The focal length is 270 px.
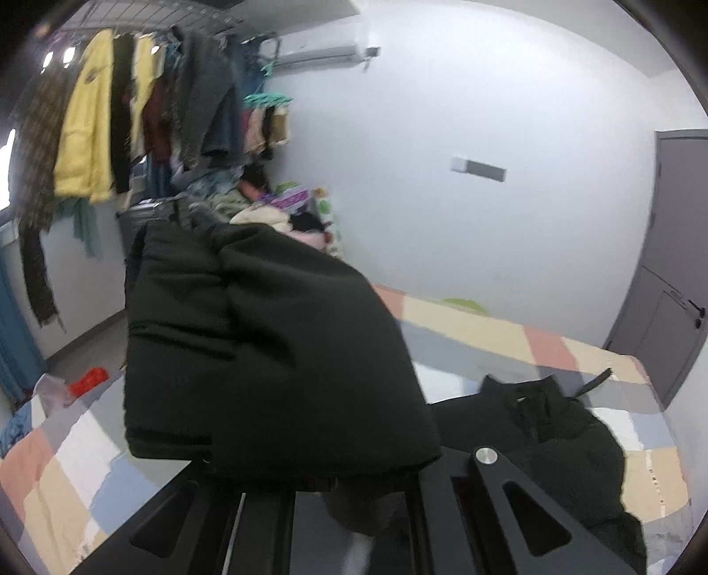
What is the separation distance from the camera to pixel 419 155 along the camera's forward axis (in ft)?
4.95

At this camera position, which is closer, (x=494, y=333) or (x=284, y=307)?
(x=284, y=307)

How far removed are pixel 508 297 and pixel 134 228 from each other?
259.8cm

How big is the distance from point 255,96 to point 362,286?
1.83m

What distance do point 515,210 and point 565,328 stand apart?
98.2 centimetres

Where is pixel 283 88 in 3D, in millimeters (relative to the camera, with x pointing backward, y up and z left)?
(-1534, 1700, 518)

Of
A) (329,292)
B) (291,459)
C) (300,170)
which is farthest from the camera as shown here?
(300,170)

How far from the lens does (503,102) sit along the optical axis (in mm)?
1128

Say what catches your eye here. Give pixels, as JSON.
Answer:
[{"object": "black puffer jacket", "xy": [552, 442]}]

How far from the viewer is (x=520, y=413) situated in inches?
18.00

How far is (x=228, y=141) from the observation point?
1097 mm

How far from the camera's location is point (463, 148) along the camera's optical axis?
4.544 ft

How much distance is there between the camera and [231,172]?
1.54 metres

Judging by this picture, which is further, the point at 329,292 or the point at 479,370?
the point at 479,370

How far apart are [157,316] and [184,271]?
0.063 feet

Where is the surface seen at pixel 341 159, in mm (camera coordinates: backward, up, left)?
(-1691, 1041, 68)

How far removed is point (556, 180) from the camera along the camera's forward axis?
121.7cm

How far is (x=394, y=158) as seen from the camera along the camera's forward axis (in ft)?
5.16
